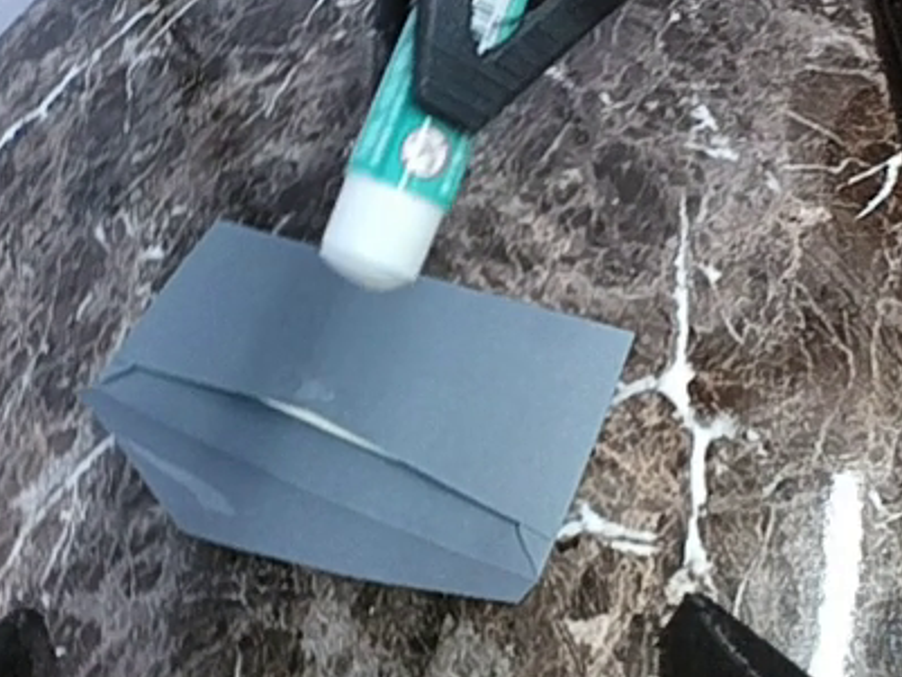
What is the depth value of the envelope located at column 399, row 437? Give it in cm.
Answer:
Approximately 29 centimeters.
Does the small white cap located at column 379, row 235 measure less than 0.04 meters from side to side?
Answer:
Yes.
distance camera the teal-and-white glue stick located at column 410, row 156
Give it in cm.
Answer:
Approximately 15 centimeters.
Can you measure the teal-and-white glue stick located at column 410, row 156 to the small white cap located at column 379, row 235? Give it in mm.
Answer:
Approximately 17 millimeters.
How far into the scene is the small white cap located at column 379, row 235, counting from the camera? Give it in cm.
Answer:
Approximately 15 centimeters.
